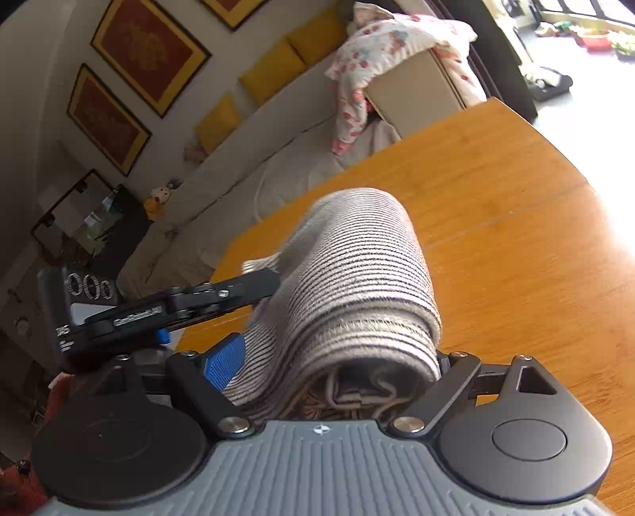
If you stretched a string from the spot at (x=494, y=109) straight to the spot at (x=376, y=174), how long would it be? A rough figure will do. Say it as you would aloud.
Nineteen centimetres
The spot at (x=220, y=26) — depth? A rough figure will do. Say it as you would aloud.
One hundred twenty-nine centimetres
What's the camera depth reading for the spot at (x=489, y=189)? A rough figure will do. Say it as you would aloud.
Twenty-two centimetres
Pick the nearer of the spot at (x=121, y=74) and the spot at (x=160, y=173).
The spot at (x=121, y=74)
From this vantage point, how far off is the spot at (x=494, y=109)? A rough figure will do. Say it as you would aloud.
Thirty centimetres
